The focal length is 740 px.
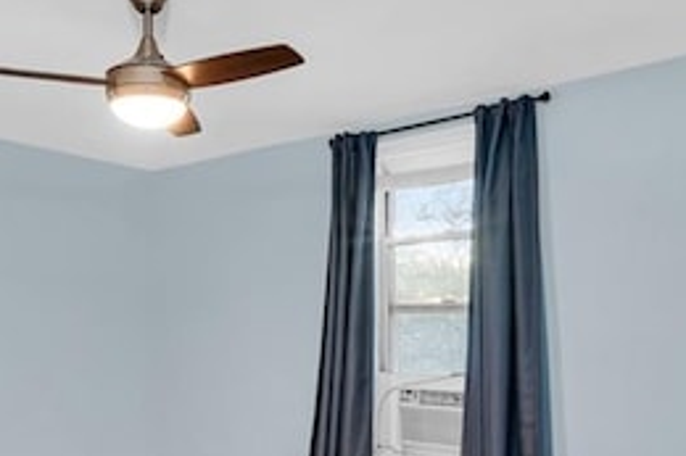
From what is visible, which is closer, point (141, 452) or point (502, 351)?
point (502, 351)

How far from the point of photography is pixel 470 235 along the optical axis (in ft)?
13.4

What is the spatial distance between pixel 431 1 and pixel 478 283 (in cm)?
153

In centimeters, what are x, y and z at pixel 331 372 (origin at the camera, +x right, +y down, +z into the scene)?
(-9, 87, 432)

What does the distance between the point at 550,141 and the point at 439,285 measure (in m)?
0.97

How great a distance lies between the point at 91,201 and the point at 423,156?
2.37 metres

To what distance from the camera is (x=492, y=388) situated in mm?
3705

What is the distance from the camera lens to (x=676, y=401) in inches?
133

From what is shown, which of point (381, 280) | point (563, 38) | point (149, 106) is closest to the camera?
point (149, 106)

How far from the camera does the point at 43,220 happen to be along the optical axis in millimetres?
4780

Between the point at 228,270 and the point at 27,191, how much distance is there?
1438mm

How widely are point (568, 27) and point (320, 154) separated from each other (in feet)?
6.18

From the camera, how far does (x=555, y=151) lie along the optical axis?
385cm

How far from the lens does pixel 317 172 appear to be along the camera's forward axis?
473 cm

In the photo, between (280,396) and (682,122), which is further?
(280,396)

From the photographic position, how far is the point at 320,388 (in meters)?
4.38

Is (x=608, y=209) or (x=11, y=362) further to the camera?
(x=11, y=362)

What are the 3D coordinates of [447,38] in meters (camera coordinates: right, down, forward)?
(0.40, -0.76, 3.25)

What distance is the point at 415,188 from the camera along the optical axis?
4.43 metres

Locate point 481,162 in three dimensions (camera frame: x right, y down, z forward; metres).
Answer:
(0.68, -0.31, 3.95)

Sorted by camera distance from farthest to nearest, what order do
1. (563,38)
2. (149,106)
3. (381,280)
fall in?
(381,280)
(563,38)
(149,106)

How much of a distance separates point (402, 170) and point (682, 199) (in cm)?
149

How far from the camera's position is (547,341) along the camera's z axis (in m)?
3.75
